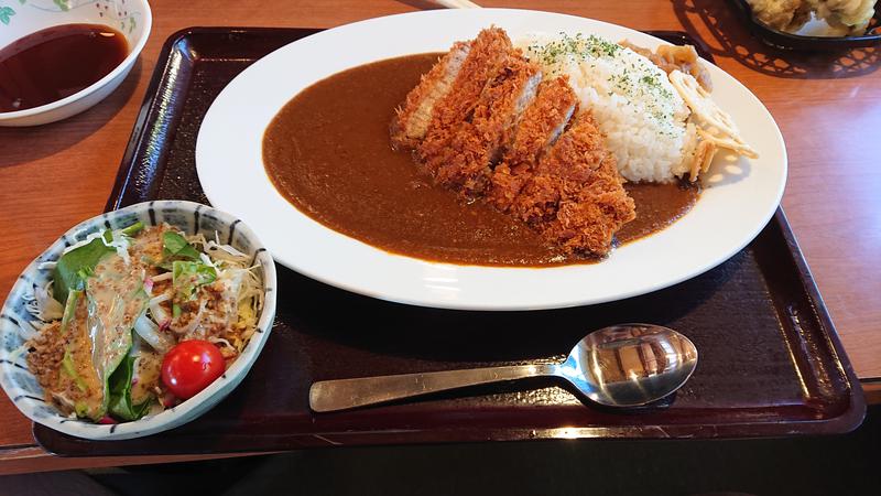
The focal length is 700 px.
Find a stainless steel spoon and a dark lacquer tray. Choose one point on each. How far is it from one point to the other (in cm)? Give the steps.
Stainless steel spoon: pixel (584, 367), depth ≈ 32.3 cm
Dark lacquer tray: pixel (378, 338), depth ≈ 33.6 cm
Gap in the image plane ≈ 9.7 cm
Depth gap = 33.6 − 32.3 = 1.3 cm
Total distance = √(gap in the image plane² + depth gap²) = √(9.7² + 1.3²) = 9.8 cm
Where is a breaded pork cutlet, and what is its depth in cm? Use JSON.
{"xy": [463, 95], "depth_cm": 41.9}
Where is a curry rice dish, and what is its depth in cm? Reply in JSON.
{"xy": [504, 147], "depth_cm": 40.6}
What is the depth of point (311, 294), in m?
0.35
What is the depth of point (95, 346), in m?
0.28
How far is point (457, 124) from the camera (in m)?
0.41
